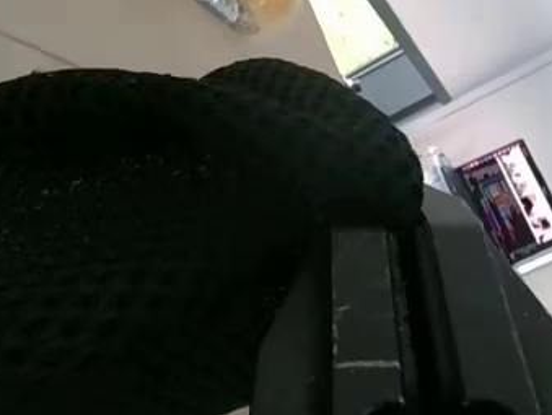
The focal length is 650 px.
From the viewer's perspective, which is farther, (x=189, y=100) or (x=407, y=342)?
(x=189, y=100)

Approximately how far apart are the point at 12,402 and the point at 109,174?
36mm

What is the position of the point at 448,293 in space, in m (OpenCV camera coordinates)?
(0.018, 0.009, 0.067)

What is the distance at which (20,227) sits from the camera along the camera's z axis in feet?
0.355

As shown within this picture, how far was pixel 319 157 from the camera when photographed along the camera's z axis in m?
0.079

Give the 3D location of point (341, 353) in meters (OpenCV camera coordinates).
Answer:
(0.006, 0.014, 0.063)

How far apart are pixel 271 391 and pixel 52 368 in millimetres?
44

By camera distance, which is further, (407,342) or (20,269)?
(20,269)

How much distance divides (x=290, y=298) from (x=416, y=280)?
1.4 centimetres

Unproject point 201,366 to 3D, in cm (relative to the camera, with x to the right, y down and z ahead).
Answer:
(-1.1, 2.3, 9.7)

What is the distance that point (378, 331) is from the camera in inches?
2.52

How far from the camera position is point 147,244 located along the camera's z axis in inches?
3.86

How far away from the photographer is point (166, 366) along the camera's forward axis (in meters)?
0.096

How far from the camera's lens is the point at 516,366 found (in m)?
0.062

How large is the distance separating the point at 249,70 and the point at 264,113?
1.8cm

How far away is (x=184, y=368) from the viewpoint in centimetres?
9.7

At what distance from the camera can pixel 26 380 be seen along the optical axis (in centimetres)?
9.4

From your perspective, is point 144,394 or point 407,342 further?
point 144,394

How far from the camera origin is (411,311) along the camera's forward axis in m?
0.071

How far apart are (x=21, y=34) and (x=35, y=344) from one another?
19.5 centimetres

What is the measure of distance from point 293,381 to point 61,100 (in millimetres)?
69
